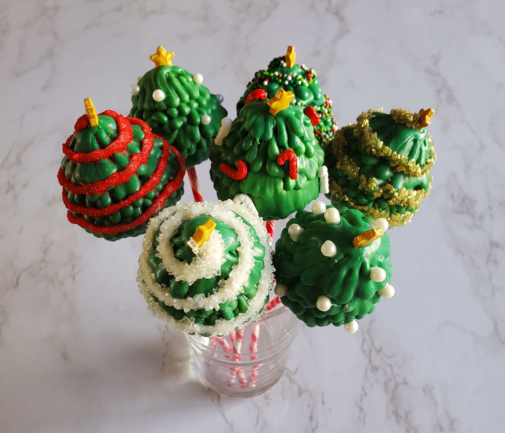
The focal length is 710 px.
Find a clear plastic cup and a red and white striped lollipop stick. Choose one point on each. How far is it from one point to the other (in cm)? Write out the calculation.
Clear plastic cup: pixel (249, 361), depth ≈ 31.8 cm
Red and white striped lollipop stick: pixel (195, 184), depth ≈ 31.1 cm
Gap across the image ≈ 8.2 cm
Depth gap = 31.8 − 31.1 = 0.7 cm
Distance = √(gap across the image² + depth gap²) = √(8.2² + 0.7²) = 8.2 cm
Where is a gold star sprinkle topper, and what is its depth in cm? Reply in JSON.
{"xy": [201, 236], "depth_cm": 21.2}
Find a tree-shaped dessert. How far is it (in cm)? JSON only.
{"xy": [117, 175], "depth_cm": 24.7}
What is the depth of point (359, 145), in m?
0.27
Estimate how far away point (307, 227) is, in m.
0.24
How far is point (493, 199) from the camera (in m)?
0.41
